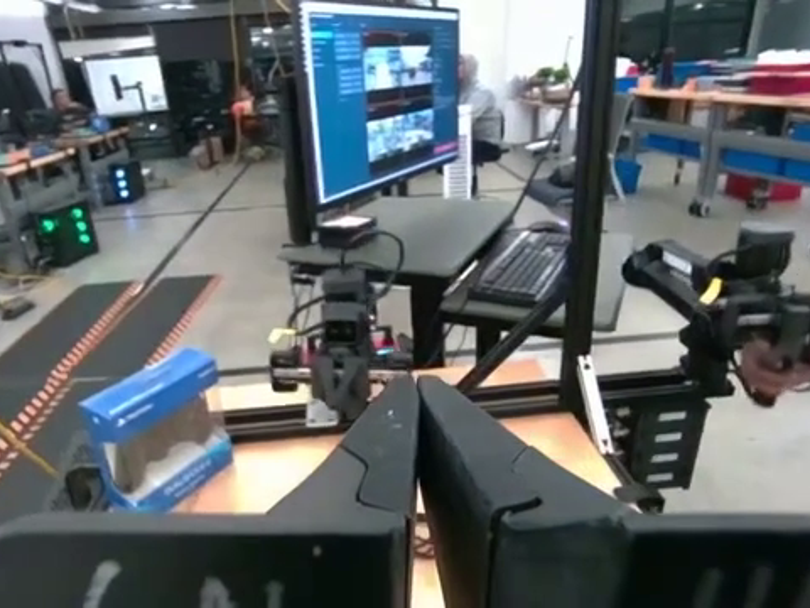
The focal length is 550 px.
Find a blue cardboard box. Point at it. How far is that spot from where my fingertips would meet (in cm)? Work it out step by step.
Where the fingertips would meet: at (421, 404), depth: about 11.0 cm
Blue cardboard box: at (157, 436), depth: about 74.2 cm
Ahead = object depth - fingertip depth = 74.2 - 11.0 = 63.2 cm
Right of the fingertips: about -30.0 cm
Down from the fingertips: about 15.5 cm
Distance = sqrt(ahead^2 + right^2 + down^2) = sqrt(63.2^2 + (-30.0)^2 + 15.5^2) = 71.7 cm
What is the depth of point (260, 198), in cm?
584.2
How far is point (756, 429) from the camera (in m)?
2.17
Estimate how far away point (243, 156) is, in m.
6.66
